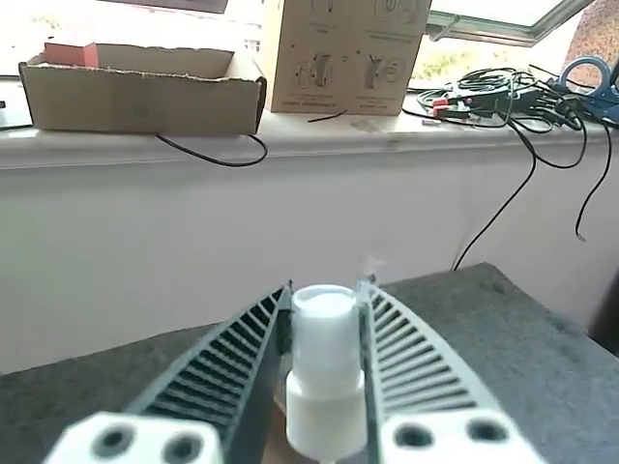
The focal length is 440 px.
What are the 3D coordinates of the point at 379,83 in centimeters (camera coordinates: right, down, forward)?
(8.8, -18.5, 54.1)

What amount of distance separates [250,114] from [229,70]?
0.104m

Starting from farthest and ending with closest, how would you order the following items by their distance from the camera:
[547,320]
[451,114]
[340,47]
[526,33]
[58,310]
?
[526,33]
[547,320]
[451,114]
[340,47]
[58,310]

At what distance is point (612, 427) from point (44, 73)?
672mm

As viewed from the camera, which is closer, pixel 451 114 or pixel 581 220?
pixel 451 114

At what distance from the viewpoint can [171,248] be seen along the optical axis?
486 millimetres

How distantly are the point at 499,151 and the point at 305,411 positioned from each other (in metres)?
0.640

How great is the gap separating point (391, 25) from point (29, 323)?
0.509 m

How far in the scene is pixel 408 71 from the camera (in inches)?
21.57

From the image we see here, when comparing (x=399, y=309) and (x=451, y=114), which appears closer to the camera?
(x=399, y=309)

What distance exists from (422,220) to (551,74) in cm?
38.5

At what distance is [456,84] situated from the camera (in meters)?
0.717

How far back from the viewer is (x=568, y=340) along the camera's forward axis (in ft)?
2.078

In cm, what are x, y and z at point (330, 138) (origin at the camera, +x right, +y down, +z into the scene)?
(2.4, -10.6, 49.1)

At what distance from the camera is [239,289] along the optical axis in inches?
22.03

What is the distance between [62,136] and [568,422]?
23.57 inches

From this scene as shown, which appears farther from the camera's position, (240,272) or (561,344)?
(561,344)

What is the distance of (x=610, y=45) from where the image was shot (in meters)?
1.049

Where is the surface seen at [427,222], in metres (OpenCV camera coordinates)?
(0.182, -0.015, 0.672)

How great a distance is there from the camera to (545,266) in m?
0.918

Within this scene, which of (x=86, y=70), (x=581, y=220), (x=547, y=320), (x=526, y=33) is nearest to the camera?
(x=86, y=70)

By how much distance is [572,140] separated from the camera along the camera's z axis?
723 mm

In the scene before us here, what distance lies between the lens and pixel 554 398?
0.531 m
